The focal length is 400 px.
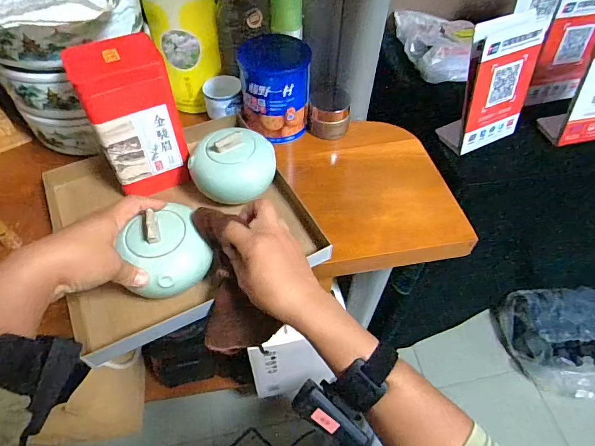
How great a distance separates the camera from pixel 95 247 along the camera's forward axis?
32.5 centimetres

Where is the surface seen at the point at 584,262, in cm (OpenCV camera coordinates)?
(85.2, 11.7, 119.3)

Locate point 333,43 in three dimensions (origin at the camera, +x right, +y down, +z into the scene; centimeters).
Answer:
(5.1, -25.7, 57.4)

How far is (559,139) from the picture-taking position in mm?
619

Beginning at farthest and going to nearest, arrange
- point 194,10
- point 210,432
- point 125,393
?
point 210,432, point 125,393, point 194,10

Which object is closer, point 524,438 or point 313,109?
point 313,109

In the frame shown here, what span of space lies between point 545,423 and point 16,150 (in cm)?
139.1

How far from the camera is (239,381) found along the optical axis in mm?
1061

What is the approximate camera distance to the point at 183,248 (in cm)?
40.5

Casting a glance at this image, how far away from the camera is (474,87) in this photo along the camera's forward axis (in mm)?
535

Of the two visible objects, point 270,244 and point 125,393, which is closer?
point 270,244

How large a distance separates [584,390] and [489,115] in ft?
2.992

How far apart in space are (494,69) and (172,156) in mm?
433

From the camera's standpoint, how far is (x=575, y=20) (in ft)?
2.063

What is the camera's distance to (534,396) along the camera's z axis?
1116 millimetres

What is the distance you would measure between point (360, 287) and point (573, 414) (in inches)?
32.59

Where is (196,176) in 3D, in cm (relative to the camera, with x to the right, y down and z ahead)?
(-12.6, -5.8, 49.1)

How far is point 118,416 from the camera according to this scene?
0.830 meters

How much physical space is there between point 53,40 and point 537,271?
1230 mm

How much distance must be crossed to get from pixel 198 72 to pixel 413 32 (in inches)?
16.41

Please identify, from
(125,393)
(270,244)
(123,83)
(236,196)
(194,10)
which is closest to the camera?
(270,244)

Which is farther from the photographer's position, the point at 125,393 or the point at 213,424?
the point at 213,424

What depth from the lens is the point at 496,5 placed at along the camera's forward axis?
2.454 ft
